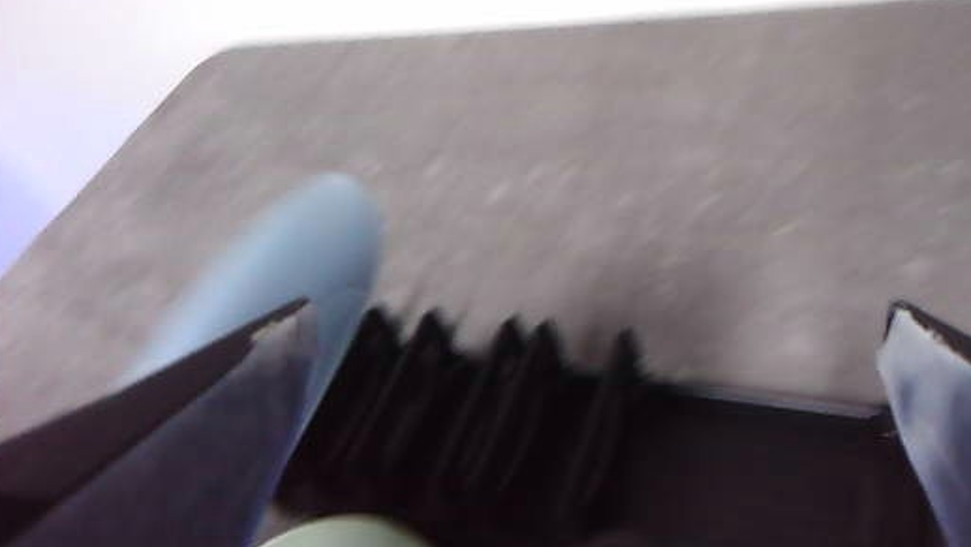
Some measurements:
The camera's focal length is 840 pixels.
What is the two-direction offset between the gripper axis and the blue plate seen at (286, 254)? left by 16.0 centimeters, down by 13.0 centimeters
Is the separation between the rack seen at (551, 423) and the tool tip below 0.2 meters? no
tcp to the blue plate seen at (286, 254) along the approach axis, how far 27.0 centimeters
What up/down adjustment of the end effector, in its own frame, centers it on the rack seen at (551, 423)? down by 26.1 centimeters
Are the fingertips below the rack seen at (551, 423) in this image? no
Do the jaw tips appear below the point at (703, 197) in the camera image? yes
